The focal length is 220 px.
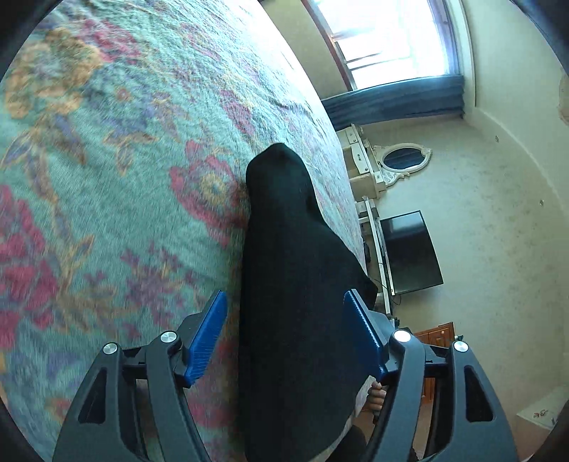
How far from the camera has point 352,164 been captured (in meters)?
2.48

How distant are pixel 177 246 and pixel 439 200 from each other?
2.76 meters

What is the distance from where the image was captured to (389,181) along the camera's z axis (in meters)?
2.50

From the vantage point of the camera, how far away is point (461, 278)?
1.61 meters

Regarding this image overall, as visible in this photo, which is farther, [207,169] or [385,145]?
[385,145]

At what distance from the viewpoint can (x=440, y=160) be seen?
2259 mm

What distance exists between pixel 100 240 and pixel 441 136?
3.70 meters

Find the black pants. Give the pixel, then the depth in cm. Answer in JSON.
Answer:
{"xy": [285, 284], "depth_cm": 13.5}

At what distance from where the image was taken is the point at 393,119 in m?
2.72

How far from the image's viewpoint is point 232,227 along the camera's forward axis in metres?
0.14

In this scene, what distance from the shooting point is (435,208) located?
2.06 meters

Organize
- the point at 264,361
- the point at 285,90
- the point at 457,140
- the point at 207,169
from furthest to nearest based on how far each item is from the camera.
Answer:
1. the point at 457,140
2. the point at 285,90
3. the point at 207,169
4. the point at 264,361

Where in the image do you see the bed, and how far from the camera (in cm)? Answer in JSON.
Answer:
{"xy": [107, 178], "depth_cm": 6.7}

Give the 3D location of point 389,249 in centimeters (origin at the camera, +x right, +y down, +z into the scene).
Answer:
(100.8, 10.2, 193.8)

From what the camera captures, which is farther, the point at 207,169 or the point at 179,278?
the point at 207,169

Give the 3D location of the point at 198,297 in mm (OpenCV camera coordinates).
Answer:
(-45, 30, 103)

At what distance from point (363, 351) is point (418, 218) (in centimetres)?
234.3

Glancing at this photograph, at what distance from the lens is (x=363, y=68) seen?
2215 mm

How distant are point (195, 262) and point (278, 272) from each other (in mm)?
52
